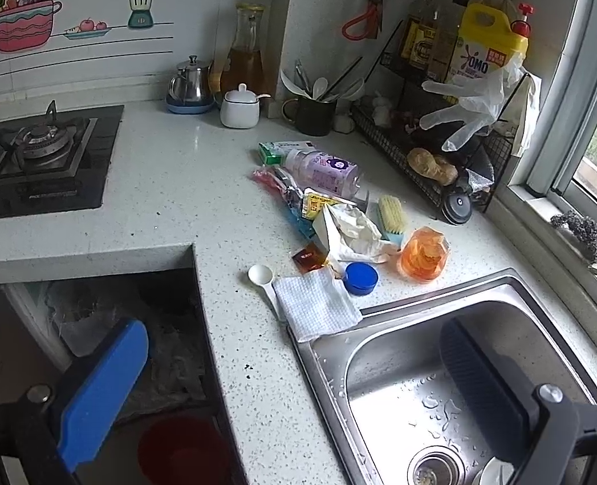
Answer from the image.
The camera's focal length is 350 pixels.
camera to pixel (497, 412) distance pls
~0.073 m

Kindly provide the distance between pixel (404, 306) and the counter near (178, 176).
~0.388 m

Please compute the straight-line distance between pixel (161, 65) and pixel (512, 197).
~0.827 m

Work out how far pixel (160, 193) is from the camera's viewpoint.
~0.474 m

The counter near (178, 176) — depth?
~0.516 m

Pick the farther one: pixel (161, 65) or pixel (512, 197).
pixel (161, 65)

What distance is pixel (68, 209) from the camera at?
~0.404 m

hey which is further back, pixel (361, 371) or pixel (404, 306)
pixel (404, 306)

